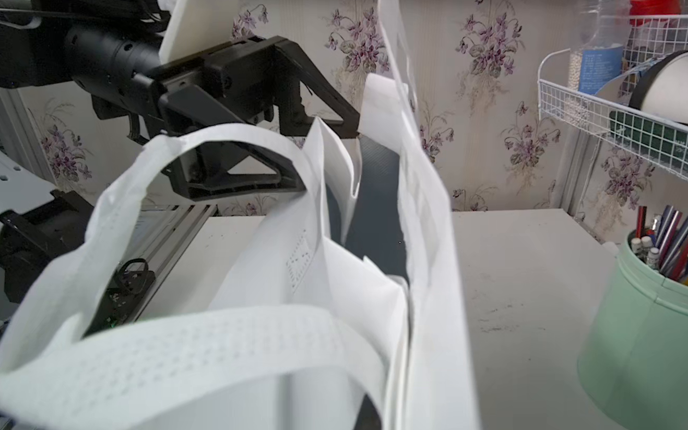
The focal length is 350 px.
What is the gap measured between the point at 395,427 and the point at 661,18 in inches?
20.78

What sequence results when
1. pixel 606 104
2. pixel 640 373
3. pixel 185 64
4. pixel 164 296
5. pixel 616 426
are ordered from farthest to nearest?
pixel 164 296 → pixel 606 104 → pixel 616 426 → pixel 640 373 → pixel 185 64

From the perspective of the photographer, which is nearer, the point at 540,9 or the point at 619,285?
the point at 619,285

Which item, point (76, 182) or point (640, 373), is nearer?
point (640, 373)

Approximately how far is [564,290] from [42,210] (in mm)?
624

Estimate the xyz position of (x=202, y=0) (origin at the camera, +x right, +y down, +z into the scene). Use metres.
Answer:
(-0.077, -0.111, 0.203)

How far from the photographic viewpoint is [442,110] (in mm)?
650

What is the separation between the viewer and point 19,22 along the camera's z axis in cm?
25.5

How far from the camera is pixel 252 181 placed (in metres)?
0.22

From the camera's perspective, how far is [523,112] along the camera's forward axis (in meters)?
0.64

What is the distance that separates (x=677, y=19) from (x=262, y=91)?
0.45m

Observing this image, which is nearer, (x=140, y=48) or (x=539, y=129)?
(x=140, y=48)

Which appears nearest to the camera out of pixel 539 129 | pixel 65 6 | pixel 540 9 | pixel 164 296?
pixel 65 6

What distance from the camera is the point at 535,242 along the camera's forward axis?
579mm

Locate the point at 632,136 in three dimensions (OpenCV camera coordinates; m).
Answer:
(0.306, -0.078, 0.338)

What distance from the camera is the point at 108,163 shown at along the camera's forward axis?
715 millimetres

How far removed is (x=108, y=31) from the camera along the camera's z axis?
25.2cm

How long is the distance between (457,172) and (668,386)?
0.48m

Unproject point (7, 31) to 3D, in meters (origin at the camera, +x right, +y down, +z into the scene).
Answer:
(-0.214, -0.110, 0.250)

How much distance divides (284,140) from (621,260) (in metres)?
0.31

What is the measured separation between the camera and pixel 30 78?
0.26 m

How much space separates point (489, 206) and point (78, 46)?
690mm

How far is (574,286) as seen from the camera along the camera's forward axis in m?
0.48
